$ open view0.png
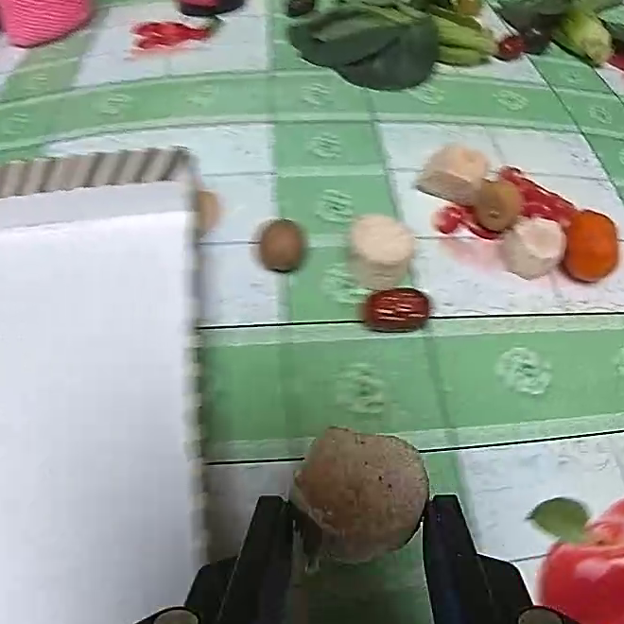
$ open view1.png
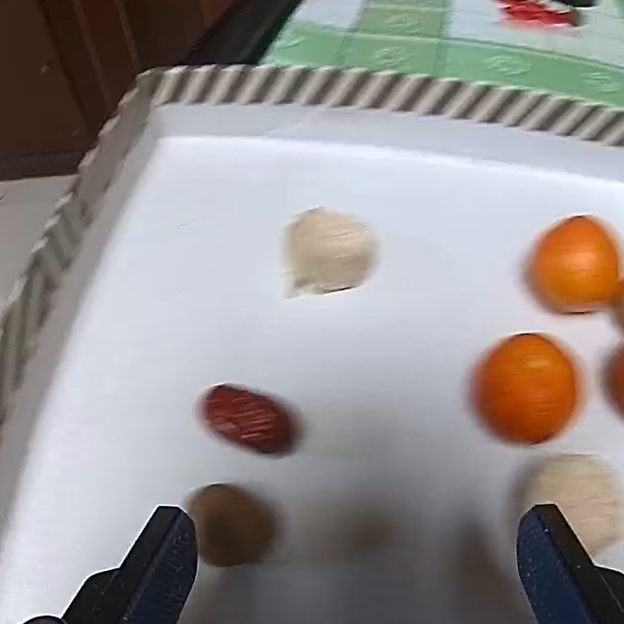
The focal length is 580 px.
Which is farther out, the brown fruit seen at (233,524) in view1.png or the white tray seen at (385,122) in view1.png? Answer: white tray
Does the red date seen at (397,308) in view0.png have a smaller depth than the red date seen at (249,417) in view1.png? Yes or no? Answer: No.
